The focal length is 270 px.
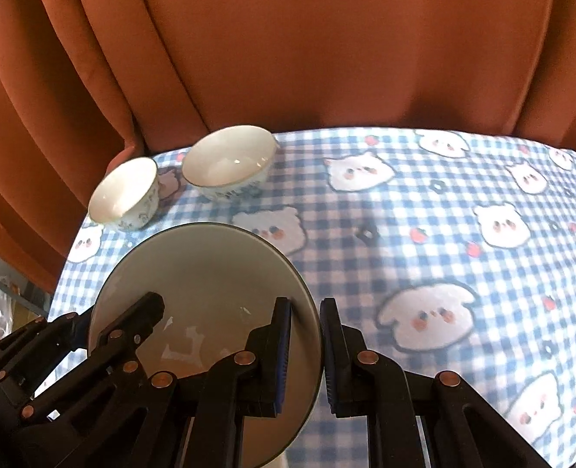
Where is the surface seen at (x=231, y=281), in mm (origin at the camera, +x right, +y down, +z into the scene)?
(-30, 25, 139)

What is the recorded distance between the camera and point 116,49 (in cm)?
25.4

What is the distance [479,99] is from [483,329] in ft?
1.25

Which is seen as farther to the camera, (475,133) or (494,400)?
(475,133)

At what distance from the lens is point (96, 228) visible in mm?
383

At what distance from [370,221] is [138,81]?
1.309 feet

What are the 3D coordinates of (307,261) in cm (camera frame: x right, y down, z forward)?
(2.2, 3.1, 29.8)

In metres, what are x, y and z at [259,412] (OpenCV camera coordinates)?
(-0.008, 0.048, 0.060)

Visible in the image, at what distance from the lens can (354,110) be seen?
1.317 ft

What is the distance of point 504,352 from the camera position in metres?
0.20

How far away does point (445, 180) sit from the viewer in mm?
342

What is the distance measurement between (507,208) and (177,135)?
56.4cm

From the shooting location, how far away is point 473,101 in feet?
1.11

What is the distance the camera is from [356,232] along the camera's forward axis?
1.020ft

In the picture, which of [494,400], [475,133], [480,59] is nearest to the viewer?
[494,400]

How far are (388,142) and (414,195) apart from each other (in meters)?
0.12

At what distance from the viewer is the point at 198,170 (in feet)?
1.11

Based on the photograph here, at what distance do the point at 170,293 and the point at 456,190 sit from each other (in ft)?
1.25

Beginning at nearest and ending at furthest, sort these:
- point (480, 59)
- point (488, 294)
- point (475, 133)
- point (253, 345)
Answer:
point (253, 345)
point (488, 294)
point (480, 59)
point (475, 133)

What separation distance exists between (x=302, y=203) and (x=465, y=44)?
1.181 ft

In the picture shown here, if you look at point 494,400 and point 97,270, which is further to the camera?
point 97,270

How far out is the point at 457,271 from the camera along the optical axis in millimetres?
262

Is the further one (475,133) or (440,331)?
(475,133)
